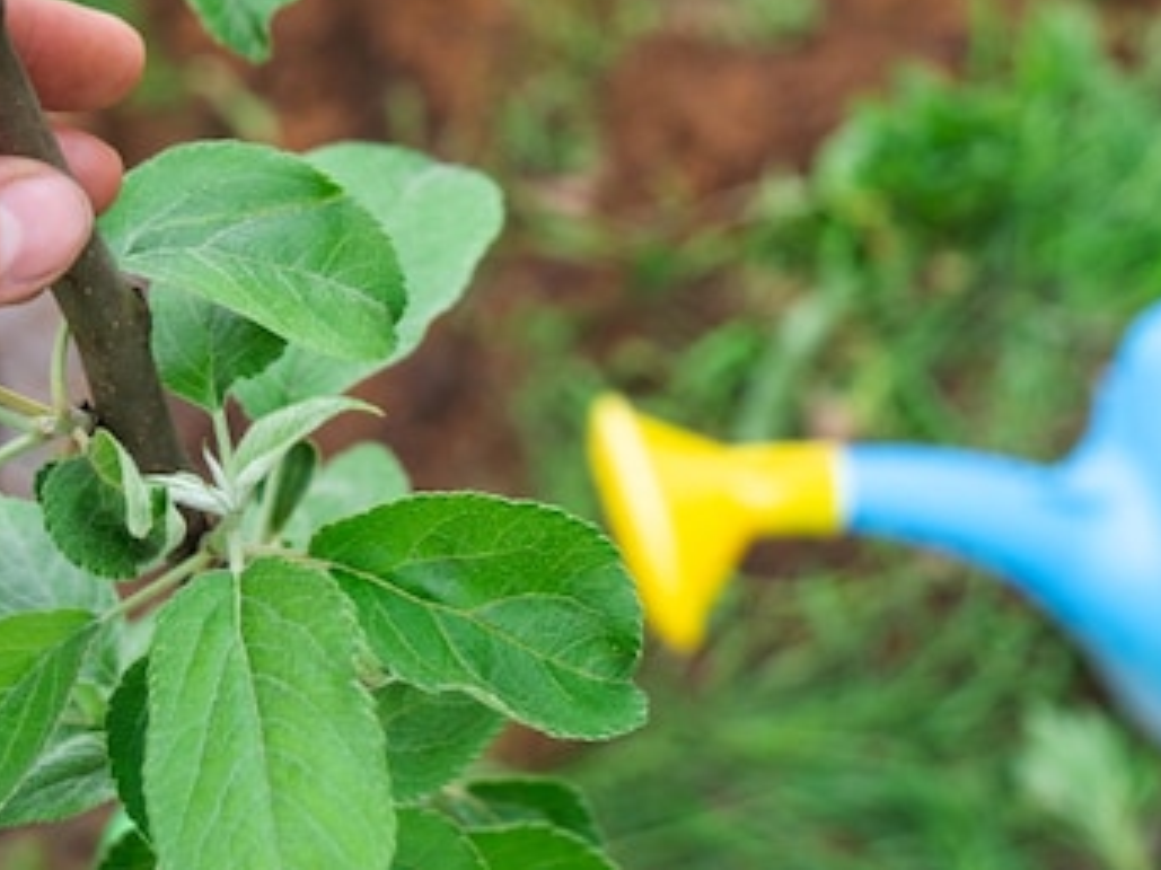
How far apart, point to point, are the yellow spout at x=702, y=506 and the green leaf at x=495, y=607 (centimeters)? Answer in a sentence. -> The 3D distance between the yellow spout at x=702, y=506 and the green leaf at x=495, y=607 comes to 54.0 centimeters.
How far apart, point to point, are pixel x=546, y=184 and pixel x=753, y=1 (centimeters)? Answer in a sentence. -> The 3D distance between pixel x=546, y=184 and pixel x=753, y=1 comes to 13.9 centimeters.
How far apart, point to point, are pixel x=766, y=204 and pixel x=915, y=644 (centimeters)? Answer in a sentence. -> The 3D distance between pixel x=766, y=204 and pixel x=915, y=644 comes to 20.0 centimeters.
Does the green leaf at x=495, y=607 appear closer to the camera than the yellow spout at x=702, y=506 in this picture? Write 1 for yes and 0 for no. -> 1
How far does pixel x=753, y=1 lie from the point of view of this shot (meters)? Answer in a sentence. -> Pixel x=753, y=1 has a depth from the camera of 1.364 meters.
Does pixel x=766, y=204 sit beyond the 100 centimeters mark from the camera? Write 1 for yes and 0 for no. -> 1
